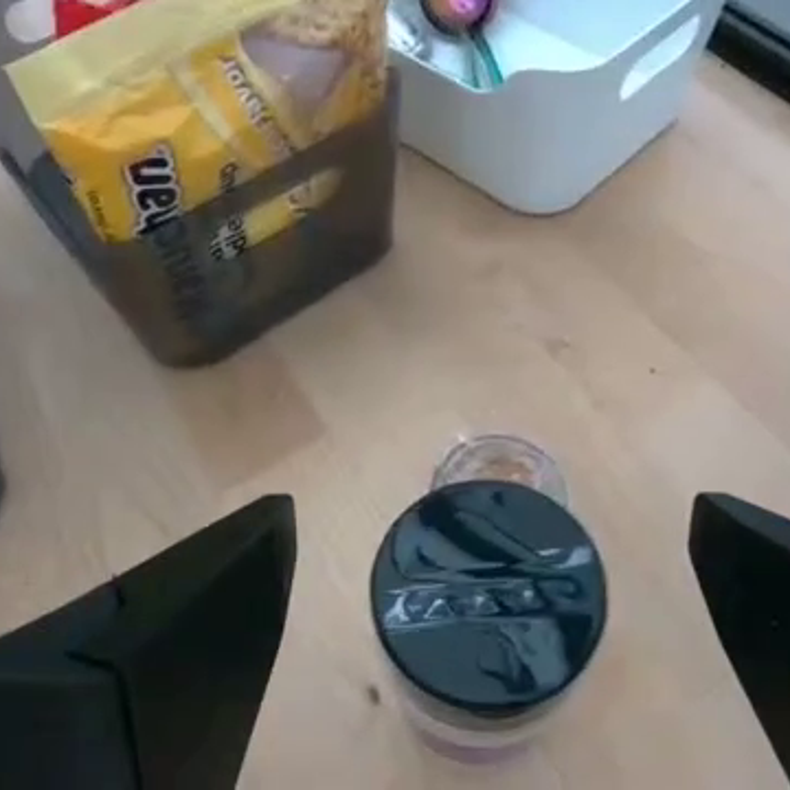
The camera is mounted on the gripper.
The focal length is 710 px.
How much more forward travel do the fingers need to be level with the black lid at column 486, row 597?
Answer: 2.5 centimetres
